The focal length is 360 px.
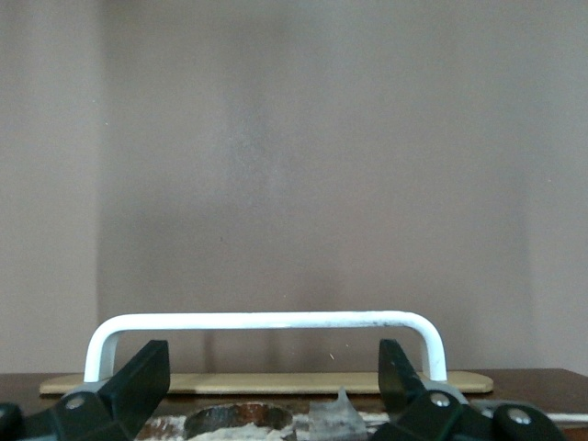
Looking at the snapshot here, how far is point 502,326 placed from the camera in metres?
0.280

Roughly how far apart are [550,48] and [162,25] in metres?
0.321

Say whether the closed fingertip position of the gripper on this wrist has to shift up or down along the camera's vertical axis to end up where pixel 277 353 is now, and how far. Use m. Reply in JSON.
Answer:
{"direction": "down", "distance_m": 0.042}

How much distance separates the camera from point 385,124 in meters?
0.289

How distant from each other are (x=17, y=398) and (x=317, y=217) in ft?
0.703

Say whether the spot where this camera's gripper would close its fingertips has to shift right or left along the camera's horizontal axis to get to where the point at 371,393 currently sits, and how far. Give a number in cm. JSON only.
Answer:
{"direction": "right", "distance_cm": 4.5}

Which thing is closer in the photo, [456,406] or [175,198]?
[456,406]

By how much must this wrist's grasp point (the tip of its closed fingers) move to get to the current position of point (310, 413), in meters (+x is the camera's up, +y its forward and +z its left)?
(-0.016, -0.018, -0.016)

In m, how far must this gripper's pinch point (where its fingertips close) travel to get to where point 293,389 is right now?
0.018

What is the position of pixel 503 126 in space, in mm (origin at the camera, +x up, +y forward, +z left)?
(79, 285, -167)

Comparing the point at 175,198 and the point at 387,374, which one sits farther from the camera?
the point at 175,198

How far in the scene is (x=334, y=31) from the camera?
29.4 cm

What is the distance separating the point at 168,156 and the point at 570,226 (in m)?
0.330

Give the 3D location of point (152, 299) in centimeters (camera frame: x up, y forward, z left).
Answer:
(-6.2, 29.3, 12.0)

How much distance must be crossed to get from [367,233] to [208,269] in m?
0.132

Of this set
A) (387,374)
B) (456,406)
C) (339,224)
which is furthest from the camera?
(339,224)

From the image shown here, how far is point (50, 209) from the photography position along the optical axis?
0.981 ft

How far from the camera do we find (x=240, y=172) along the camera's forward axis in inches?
11.54

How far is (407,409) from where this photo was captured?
10.2cm

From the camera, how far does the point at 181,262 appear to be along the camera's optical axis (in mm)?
293

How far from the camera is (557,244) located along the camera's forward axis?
0.921 ft

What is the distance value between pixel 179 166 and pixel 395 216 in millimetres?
182

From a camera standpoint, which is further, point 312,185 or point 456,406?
point 312,185

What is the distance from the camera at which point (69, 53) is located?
0.303 metres

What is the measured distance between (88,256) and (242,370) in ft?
0.523

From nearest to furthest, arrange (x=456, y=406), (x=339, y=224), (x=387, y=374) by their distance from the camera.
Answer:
1. (x=456, y=406)
2. (x=387, y=374)
3. (x=339, y=224)

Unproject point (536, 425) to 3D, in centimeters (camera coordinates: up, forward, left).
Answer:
(-5.2, 9.1, -6.2)
